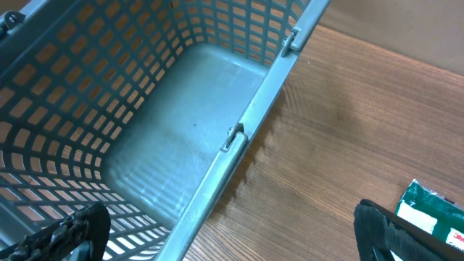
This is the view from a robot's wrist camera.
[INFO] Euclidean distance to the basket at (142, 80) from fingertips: 41.4 cm
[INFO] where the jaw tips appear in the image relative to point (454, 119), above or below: below
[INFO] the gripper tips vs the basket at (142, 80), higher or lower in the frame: lower
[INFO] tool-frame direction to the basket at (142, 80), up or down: down
